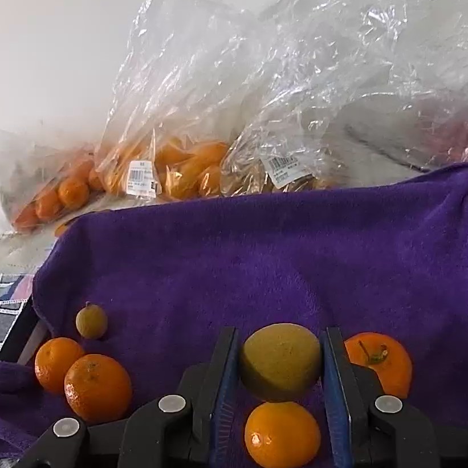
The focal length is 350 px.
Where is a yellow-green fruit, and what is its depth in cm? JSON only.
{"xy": [281, 358], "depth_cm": 10.3}
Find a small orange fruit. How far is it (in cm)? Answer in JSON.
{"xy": [56, 355], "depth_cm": 18.2}
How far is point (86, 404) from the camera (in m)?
0.157
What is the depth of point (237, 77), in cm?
30.1
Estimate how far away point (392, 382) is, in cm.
13.9
